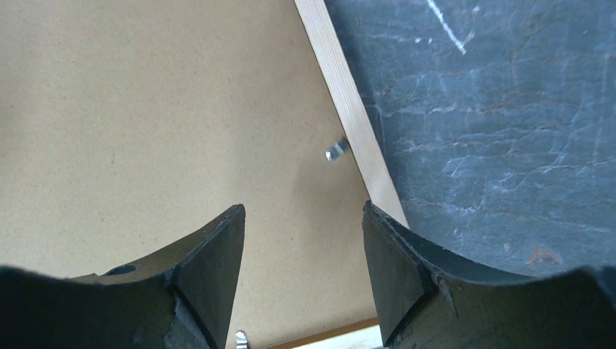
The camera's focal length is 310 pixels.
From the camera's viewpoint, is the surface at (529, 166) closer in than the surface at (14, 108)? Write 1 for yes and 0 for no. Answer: 1
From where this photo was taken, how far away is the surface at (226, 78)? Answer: ~198 mm
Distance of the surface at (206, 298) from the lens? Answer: ~91 mm
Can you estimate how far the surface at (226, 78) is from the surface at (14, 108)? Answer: ~161 mm
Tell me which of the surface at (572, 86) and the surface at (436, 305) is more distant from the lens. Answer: the surface at (572, 86)
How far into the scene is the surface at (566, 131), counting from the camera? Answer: ~182 mm
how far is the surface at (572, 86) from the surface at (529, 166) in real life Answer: ~50 mm
